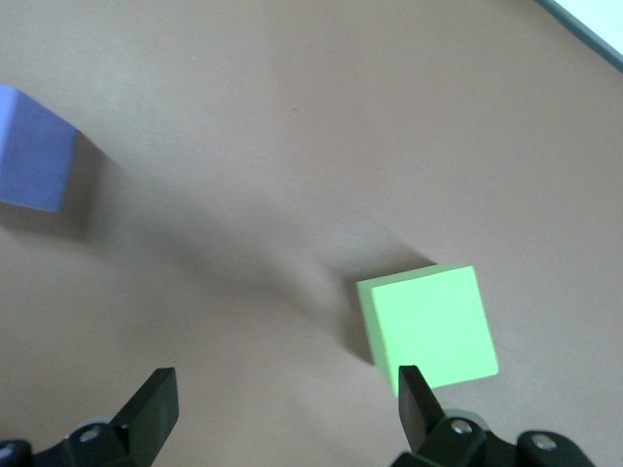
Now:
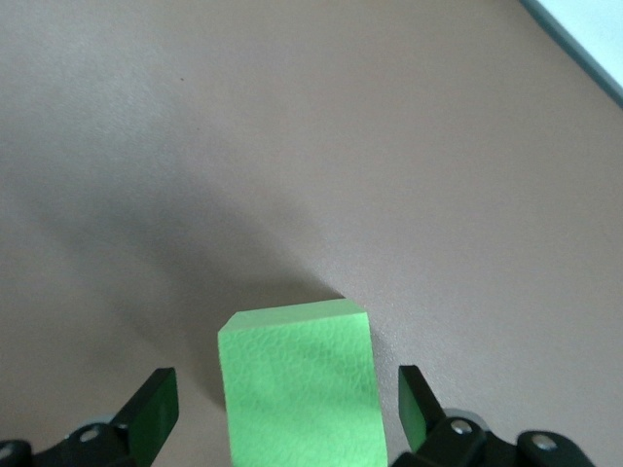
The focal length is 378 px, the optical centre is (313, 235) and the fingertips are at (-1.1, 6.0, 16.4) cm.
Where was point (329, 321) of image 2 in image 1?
[444, 274]
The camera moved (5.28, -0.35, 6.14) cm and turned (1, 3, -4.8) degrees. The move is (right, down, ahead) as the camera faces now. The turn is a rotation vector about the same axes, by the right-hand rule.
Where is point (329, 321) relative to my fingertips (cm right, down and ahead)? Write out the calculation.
Match in image 1: (444, 274)
Lens distortion: small
Without the rotation = (444, 274) rotated by (-1, -3, 4.8) degrees = (419, 290)
Parallax in x = 419 - 329 = 90 px
Pixels from centre = 419 - 313 = 106 px
Depth = (focal length · move right - pixels from centre · move ahead) / parallax = (378 · 5.28 - 106 · 6.14) / 90 = (1995.84 - 650.84) / 90 = 1345 / 90 = 14.9 cm
Right of the camera = (x - centre x) · depth / focal length = (329 - 313) · 14.9 / 378 = 0.6 cm
Down from the camera = (y - centre y) · depth / focal length = (321 - 235) · 14.9 / 378 = 3.4 cm
Offset = (right, down, depth) - fingertips = (0.6, 3.4, 14.9) - (-1.1, 6.0, 16.4) = (1.7, -2.6, -1.5) cm
Would the fingertips close on that exact spot? no
